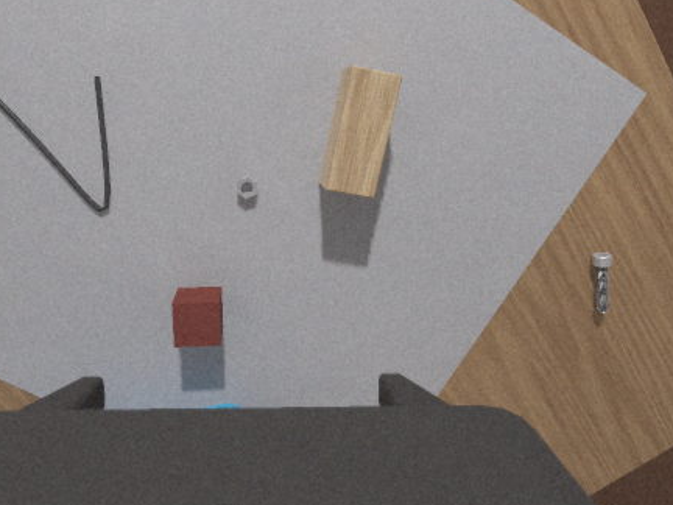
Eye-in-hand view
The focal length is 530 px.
Say how far the spot at pixel <528, 192> is from the nut located at <250, 194>. [inches]
Around 7.7 inches, point to point.
What's the spatial distance between the spot at pixel <447, 444> and the block located at <359, 131>? [inches]
My estimate is 10.7 inches.
Which is the far one, the bolt located at <602, 279> or the nut located at <250, 194>?
It would be the bolt.
What's the as-the-crow-flies distance from the bolt located at <602, 279> to the spot at pixel <100, 312>? [inches]
About 14.1 inches apart.
